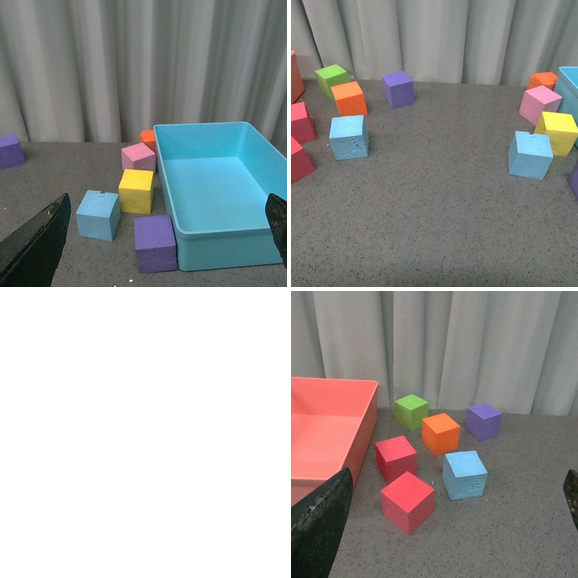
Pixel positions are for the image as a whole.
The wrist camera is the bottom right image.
Which direction and how far sideways to align the fingertips with the marked blue block seen at (464, 476)? Measure in centimeters.
Answer: 4.3 right
Is 64 cm more than the distance from the fingertips to the red cube seen at (408, 501)? Return a boolean.
Answer: True
How much reach is still needed along the approach axis to get level with the marked blue block seen at (464, 476)? Measure in centimeters. Leave out the unit.
Answer: 24.8
